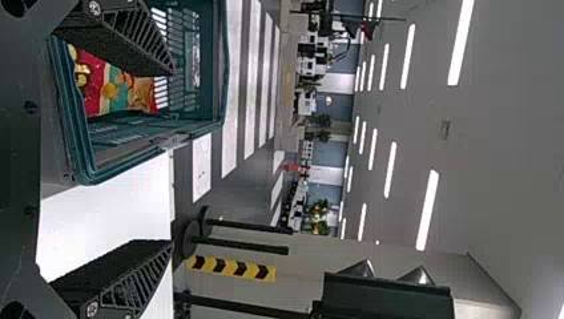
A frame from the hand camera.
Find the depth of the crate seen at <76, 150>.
19.8 centimeters
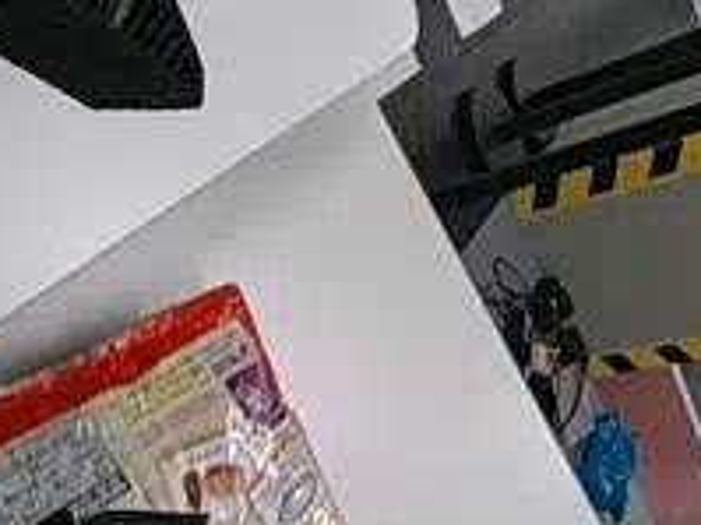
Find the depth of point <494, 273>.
214.9 centimeters
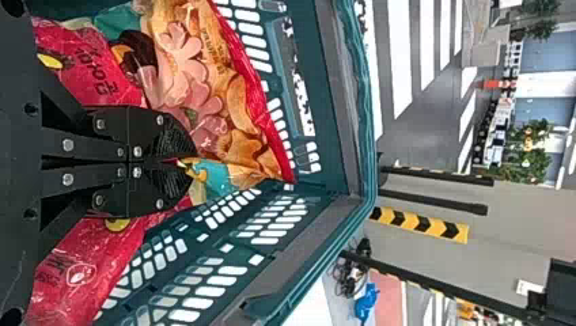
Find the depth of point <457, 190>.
252.9 centimeters
